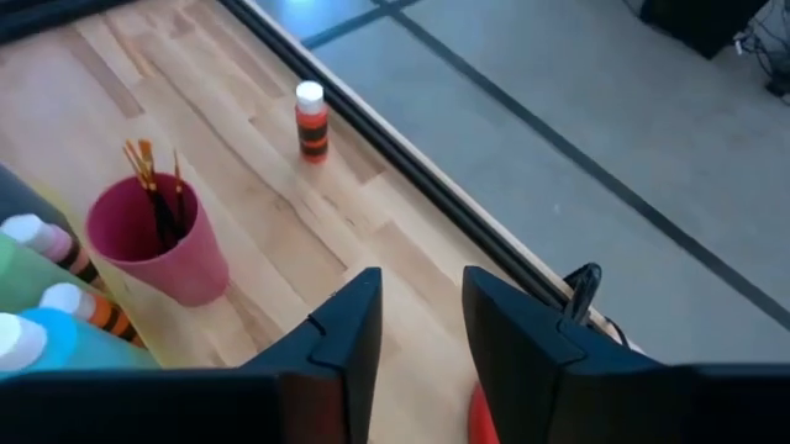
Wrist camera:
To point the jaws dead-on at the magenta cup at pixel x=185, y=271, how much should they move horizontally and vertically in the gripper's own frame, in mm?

Left 167 millimetres; down 89 millimetres.

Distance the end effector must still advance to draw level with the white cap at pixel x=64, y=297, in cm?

14.4 centimetres.

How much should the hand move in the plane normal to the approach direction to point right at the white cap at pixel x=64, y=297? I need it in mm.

Left 239 millimetres; down 94 millimetres.

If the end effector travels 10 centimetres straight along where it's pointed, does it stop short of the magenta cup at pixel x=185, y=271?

Yes.

